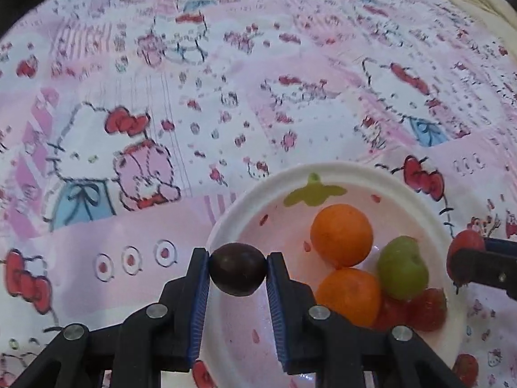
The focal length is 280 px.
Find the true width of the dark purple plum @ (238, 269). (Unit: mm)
25 mm wide.
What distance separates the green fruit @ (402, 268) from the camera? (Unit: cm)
Its depth is about 13.9 cm.
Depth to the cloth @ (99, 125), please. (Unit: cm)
That's 22.4 cm.
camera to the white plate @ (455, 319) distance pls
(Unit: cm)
Its depth is about 14.0 cm.
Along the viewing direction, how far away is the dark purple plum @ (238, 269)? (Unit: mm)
110 mm from the camera.
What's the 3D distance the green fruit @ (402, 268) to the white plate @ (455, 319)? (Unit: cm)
Roughly 8.0 cm in a straight line.
